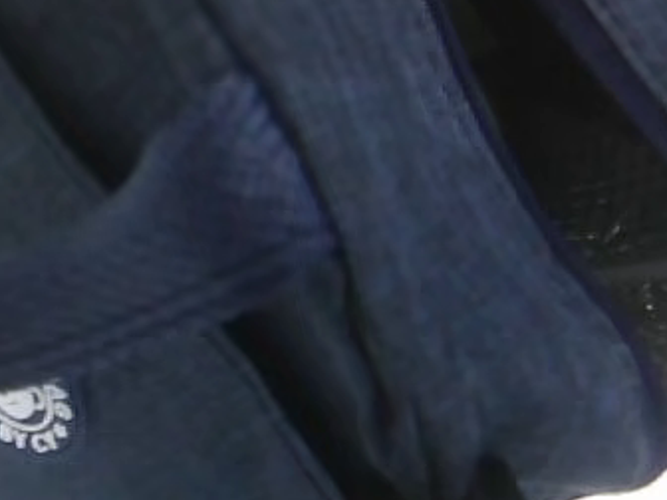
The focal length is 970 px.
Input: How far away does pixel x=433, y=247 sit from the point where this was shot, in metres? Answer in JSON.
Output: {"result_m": 0.100}
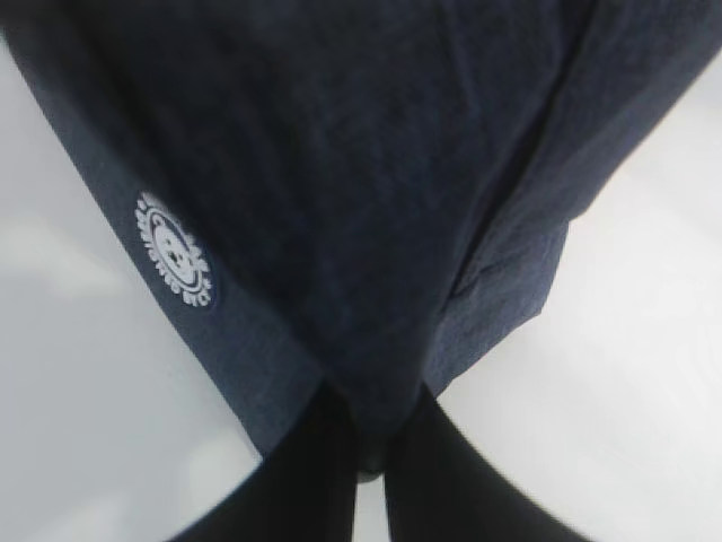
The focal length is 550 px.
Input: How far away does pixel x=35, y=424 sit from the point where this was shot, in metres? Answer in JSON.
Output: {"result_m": 0.214}
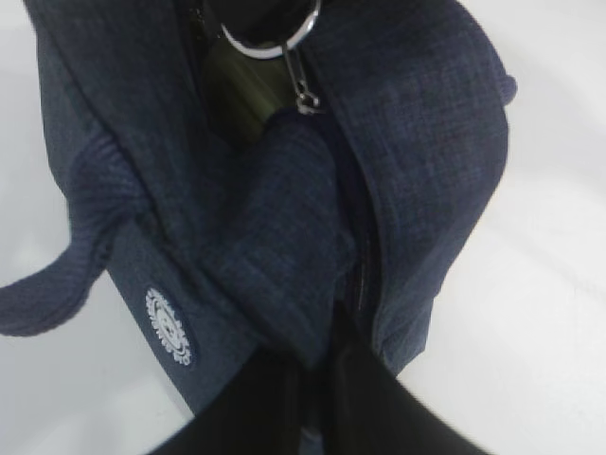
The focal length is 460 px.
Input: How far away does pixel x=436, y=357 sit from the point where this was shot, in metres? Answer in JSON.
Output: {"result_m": 0.279}
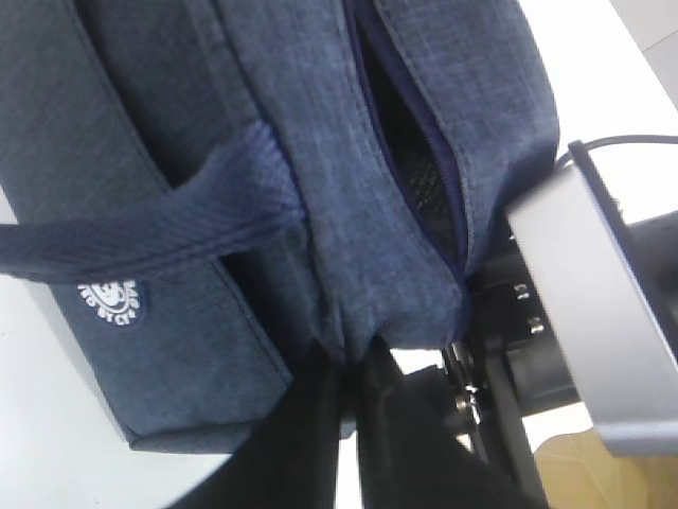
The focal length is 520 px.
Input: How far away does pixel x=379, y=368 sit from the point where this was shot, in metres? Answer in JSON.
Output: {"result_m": 0.099}
